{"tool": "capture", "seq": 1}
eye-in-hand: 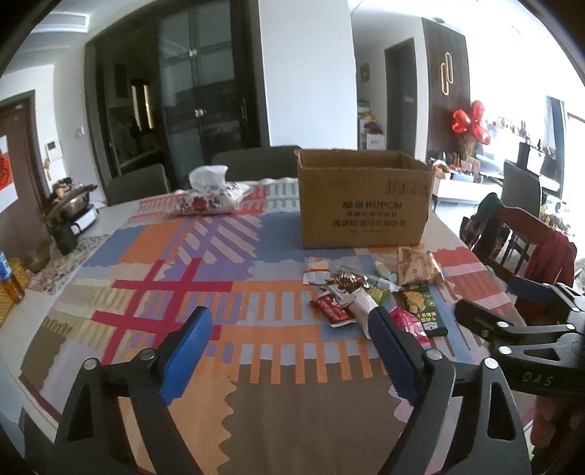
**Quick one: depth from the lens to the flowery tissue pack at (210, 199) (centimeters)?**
52.9

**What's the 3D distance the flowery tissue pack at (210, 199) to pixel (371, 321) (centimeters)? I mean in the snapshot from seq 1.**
50.8

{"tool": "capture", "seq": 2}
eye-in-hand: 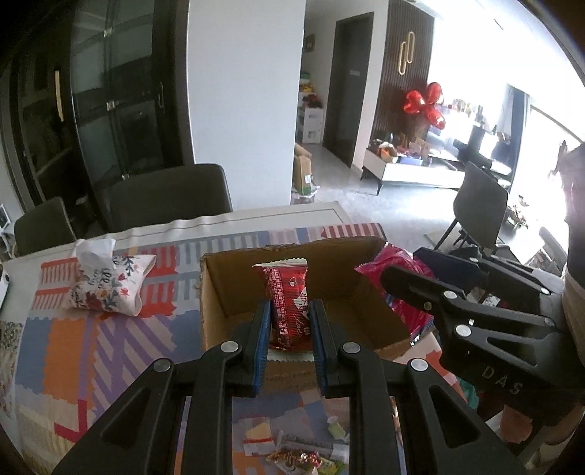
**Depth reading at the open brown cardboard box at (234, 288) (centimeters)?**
29.2

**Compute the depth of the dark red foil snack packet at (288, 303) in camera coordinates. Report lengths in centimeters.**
11.9

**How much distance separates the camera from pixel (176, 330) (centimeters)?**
32.1

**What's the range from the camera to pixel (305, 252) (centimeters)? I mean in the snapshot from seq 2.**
27.1

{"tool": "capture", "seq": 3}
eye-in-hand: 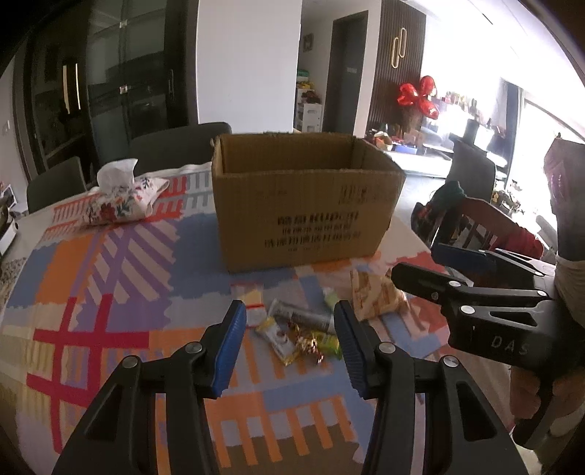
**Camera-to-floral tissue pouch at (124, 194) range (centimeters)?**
35.2

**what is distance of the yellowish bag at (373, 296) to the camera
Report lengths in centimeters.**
25.6

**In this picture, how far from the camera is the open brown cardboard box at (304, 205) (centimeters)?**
24.4

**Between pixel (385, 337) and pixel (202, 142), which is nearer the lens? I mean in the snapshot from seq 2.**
pixel (385, 337)

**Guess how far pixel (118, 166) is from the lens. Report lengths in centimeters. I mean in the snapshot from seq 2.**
106.3

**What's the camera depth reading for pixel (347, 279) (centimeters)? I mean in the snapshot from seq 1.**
30.1

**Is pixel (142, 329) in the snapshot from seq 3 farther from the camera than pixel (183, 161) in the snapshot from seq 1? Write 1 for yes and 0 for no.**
0

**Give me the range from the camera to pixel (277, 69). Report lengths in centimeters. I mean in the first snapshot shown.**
108.0

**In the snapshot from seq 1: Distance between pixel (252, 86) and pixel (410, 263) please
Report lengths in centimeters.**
147.8

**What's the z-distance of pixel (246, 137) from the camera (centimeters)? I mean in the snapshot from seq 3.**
30.5

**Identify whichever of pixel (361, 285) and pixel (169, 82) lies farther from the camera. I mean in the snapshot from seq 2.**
pixel (169, 82)

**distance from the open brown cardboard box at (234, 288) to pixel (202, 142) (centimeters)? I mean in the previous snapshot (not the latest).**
108.1

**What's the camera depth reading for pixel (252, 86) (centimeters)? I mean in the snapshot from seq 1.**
119.7

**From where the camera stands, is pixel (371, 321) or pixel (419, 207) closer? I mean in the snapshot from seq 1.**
pixel (371, 321)

